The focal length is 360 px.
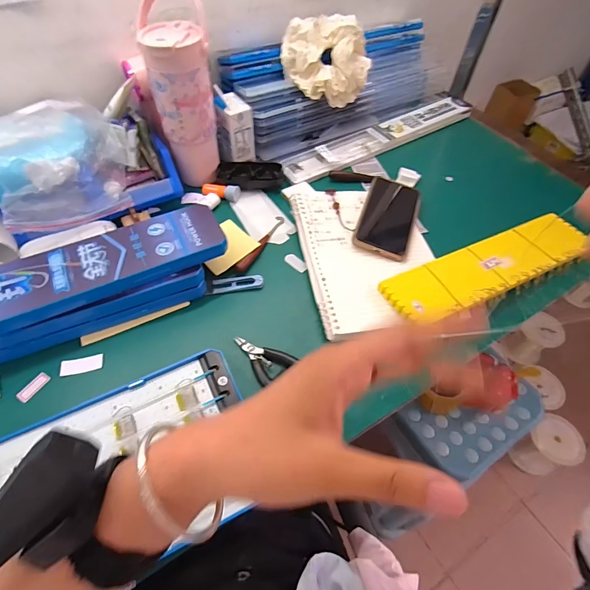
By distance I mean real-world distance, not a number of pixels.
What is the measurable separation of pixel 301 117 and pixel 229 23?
20.2 cm

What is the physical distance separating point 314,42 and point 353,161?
0.659ft

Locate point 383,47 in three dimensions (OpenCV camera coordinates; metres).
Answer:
(0.176, -0.496, 0.742)

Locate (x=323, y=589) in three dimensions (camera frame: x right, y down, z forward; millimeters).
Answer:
(29, 295, 355)

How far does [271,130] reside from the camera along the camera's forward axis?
62.9cm

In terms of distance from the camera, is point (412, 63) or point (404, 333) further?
point (412, 63)

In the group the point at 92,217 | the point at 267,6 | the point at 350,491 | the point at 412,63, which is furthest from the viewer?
the point at 412,63

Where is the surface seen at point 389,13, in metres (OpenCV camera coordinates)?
(0.195, -0.583, 0.769)

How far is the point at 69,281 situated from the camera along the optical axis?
0.420m

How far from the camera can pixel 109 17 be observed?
547mm

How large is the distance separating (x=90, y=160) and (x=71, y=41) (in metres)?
0.201

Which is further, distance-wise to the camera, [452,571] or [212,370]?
[452,571]

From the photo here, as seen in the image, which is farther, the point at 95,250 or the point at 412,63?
the point at 412,63

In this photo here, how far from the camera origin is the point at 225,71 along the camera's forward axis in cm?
62.5

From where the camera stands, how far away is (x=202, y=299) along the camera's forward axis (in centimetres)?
49.6

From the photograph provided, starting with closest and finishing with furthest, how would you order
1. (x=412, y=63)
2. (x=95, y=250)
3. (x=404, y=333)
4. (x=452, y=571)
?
1. (x=404, y=333)
2. (x=95, y=250)
3. (x=412, y=63)
4. (x=452, y=571)

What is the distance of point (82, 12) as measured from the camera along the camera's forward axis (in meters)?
0.523

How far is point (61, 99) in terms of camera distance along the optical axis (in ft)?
1.867

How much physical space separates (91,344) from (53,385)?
0.062 meters

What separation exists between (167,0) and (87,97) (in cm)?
19.8

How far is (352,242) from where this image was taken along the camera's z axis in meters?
0.531

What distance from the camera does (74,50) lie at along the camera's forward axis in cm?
54.5

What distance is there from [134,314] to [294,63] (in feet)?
1.597
